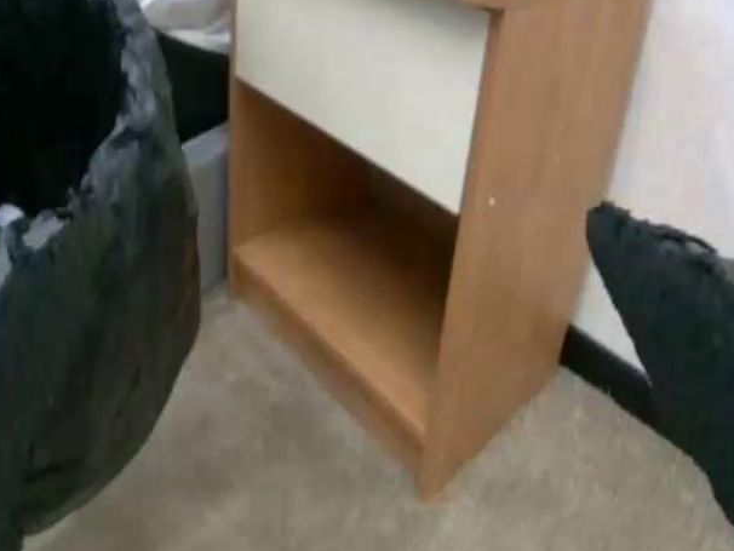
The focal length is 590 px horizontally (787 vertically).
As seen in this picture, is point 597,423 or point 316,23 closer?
point 316,23

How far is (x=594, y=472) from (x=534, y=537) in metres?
0.131

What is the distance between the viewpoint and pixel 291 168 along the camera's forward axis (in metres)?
0.919

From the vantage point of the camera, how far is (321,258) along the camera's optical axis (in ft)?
3.012

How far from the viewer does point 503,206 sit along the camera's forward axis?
2.056ft

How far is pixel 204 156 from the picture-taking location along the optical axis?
2.737 ft

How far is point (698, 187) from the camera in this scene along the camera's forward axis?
76.1 cm

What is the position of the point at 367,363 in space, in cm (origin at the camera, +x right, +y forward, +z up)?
(-0.1, 77.7, -8.3)

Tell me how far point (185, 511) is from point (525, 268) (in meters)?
0.439

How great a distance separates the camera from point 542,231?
0.715 m

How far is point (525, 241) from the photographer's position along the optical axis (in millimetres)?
691

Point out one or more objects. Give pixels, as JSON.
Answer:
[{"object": "bin", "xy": [93, 182]}]

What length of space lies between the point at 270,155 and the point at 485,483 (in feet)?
1.480

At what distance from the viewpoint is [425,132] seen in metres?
0.587

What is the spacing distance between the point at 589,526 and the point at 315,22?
1.790 ft

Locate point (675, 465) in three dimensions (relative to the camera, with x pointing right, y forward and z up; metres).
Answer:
(0.396, 0.835, -0.183)

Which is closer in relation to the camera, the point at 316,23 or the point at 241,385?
the point at 316,23
